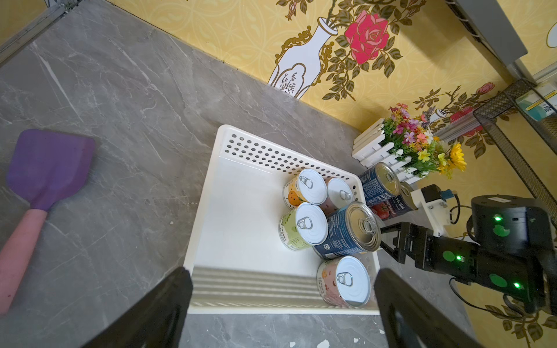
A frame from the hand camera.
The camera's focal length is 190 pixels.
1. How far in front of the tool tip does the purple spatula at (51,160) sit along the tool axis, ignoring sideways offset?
17.5 centimeters
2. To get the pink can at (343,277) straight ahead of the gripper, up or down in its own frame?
Down
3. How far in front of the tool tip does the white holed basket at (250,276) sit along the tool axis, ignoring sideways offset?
15.4 centimeters
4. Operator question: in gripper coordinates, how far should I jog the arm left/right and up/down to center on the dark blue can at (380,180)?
Right 23.6 centimeters, then down 14.1 centimeters
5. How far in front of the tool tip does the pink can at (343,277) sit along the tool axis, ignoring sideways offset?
16.0 centimeters
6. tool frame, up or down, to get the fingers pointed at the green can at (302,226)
Down
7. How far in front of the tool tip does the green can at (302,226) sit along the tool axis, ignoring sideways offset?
20.7 centimeters
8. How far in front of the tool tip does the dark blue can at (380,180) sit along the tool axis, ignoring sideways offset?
33.4 centimeters
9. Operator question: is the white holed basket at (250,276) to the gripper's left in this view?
Yep
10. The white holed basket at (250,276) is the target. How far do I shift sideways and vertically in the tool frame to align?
Left 4.9 centimeters, then down 21.1 centimeters
